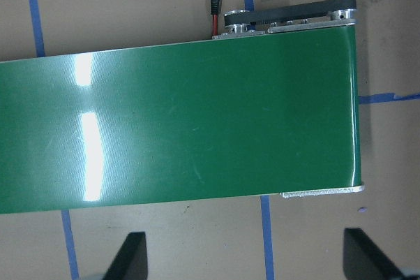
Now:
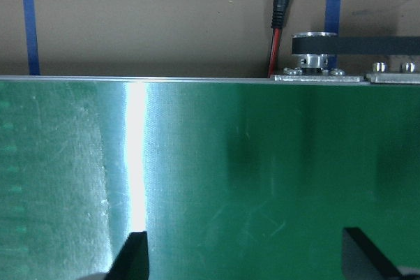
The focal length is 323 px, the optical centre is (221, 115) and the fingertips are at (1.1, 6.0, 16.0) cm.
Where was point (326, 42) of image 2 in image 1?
[244, 16]
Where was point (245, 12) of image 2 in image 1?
[192, 6]
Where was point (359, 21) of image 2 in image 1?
[266, 5]
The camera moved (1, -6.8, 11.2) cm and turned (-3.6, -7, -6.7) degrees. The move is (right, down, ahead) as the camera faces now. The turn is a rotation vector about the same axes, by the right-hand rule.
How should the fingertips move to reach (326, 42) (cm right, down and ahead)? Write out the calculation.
In image 1: (244, 16)
Lens distortion: small
With the camera's turn undone = (244, 16) rotated by (3.6, 7, 6.7) degrees = (298, -3)
Shift in y = -3 - 42 = -45 px
Pixels from centre = -3 - 115 = -118 px
Depth = (focal length * move down - pixels from centre * move ahead) / shift = (323 * (-6.8) - (-118) * 11.2) / (-45) = (-2196.4 - (-1321.6)) / (-45) = -874.8 / (-45) = 19.4 cm
Right of the camera = (x - centre x) * depth / focal length = (326 - 221) * 19.4 / 323 = 6.3 cm
Down from the camera = (y - centre y) * depth / focal length = (42 - 115) * 19.4 / 323 = -4.4 cm
From the fingertips = (right, down, depth) - fingertips = (6.3, -4.4, 19.4) - (1.1, 6.0, 16.0) = (5.2, -10.4, 3.4) cm
Is that point where the fingertips would close? no
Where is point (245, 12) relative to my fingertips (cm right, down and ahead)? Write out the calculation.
In image 1: (192, 6)
Lens distortion: small
With the camera's turn undone = (192, 6) rotated by (3.6, 7, 6.7) degrees = (246, -17)
Shift in y = -17 - 12 = -29 px
Pixels from centre = -17 - 115 = -132 px
Depth = (focal length * move down - pixels from centre * move ahead) / shift = (323 * (-6.8) - (-132) * 11.2) / (-29) = (-2196.4 - (-1478.4)) / (-29) = -718 / (-29) = 24.8 cm
Right of the camera = (x - centre x) * depth / focal length = (245 - 221) * 24.8 / 323 = 1.8 cm
Down from the camera = (y - centre y) * depth / focal length = (12 - 115) * 24.8 / 323 = -7.9 cm
From the fingertips = (right, down, depth) - fingertips = (1.8, -7.9, 24.8) - (1.1, 6.0, 16.0) = (0.7, -13.9, 8.8) cm
Is that point where the fingertips would close? no
